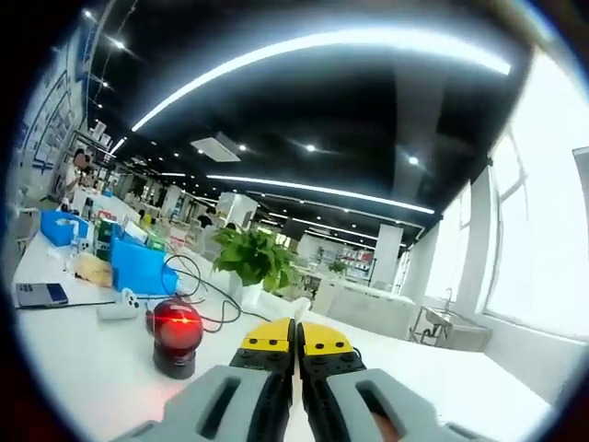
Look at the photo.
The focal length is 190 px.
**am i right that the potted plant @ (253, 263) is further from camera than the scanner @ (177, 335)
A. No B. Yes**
B. Yes

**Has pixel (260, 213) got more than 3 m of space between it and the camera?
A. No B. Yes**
B. Yes

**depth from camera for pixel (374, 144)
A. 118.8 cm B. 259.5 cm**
B. 259.5 cm

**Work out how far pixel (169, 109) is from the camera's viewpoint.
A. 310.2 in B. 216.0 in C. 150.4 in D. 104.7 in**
D. 104.7 in

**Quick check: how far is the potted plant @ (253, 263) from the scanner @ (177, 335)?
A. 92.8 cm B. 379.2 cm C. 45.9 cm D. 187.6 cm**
C. 45.9 cm

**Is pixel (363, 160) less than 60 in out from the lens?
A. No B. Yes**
A. No

